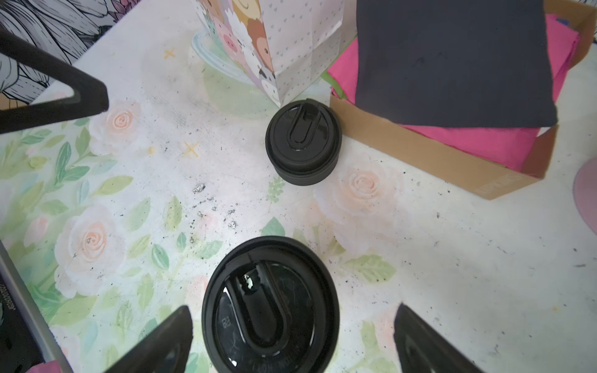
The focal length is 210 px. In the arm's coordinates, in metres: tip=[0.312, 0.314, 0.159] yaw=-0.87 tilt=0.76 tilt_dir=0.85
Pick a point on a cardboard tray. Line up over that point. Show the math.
Cardboard tray: at (435, 155)
Going straight down, the gripper lands at: (302, 299)
Offset right in the picture ≈ 0.132 m
Offset up in the picture ≈ 0.123 m
Picture right, in the arm's axes = (cos(yaw), sin(yaw)) = (cos(-0.87), sin(-0.87)) = (0.645, -0.764)
Picture up, in the arm's axes = (-sin(yaw), cos(yaw)) = (0.764, 0.645)
Move = offset right × picture right + offset up × picture up = 0.132 × (0.645, -0.764) + 0.123 × (0.764, 0.645) = (0.179, -0.022) m
New position = tip + move = (0.312, 0.314) + (0.179, -0.022) = (0.491, 0.292) m
Distance to move = √(0.179² + (-0.022)²) = 0.180 m
Already lined up (within 0.02 m)? 0.180 ≥ 0.02, so no
